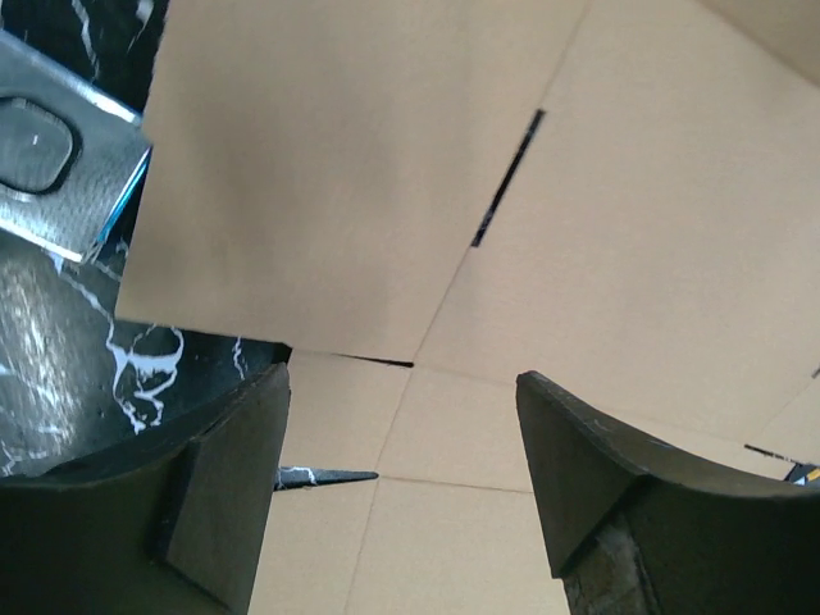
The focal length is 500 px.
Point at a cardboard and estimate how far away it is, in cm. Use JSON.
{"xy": [337, 137], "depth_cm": 17.6}
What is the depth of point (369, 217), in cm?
19.2
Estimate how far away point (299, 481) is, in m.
0.22
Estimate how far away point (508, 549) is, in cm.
28.4
